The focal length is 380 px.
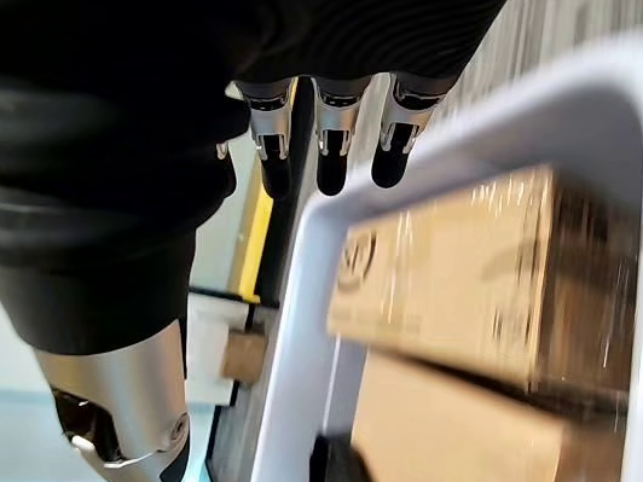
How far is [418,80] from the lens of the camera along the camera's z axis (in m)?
0.113

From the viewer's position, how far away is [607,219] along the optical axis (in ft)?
0.815

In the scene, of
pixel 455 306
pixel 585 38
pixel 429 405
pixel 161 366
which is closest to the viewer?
pixel 161 366

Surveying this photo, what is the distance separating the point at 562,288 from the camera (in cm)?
22.8

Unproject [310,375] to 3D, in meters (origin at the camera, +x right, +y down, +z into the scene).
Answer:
(-0.014, 0.164, 0.458)

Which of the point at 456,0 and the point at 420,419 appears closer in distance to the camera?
the point at 456,0

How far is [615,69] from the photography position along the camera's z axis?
17.4 cm

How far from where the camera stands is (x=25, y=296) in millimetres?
58

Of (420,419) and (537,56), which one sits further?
(537,56)

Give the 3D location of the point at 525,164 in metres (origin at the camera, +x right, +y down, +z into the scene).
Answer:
(0.129, -0.048, 0.252)

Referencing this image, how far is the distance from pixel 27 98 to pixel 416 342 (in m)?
0.298

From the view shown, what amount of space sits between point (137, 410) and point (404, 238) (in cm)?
29.8

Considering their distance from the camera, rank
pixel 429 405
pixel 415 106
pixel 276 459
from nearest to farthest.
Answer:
pixel 415 106
pixel 429 405
pixel 276 459

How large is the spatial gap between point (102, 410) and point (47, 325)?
23mm

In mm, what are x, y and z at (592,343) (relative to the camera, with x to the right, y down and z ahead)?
(160, 61, 232)

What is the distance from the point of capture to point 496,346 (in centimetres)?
24.0

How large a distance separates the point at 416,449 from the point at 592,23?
72.4cm

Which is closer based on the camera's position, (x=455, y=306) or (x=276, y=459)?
(x=455, y=306)

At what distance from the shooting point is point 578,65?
19.1 centimetres

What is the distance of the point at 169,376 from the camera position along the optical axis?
0.077m

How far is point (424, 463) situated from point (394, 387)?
7.2cm

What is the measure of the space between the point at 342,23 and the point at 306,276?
1.320 ft

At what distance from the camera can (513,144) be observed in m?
0.243
